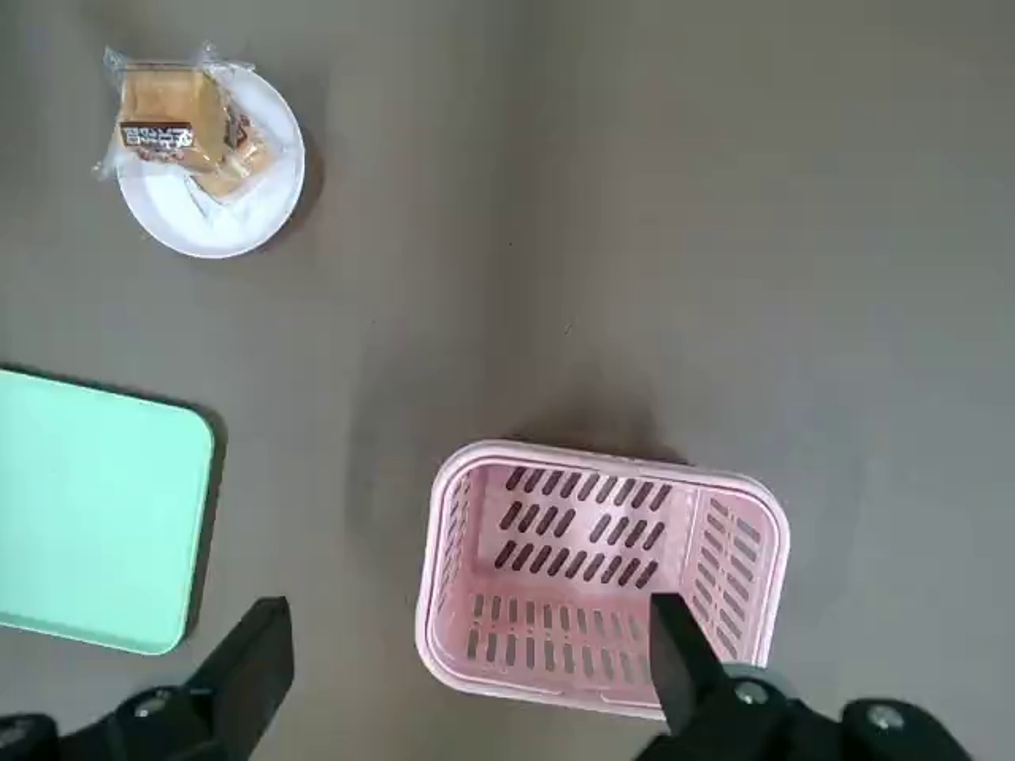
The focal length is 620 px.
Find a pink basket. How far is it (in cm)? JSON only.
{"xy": [551, 543], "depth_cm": 62.4}
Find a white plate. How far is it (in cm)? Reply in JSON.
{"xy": [160, 202], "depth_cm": 60.0}
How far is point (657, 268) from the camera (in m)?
0.595
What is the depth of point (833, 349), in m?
0.596
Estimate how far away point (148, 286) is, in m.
0.614
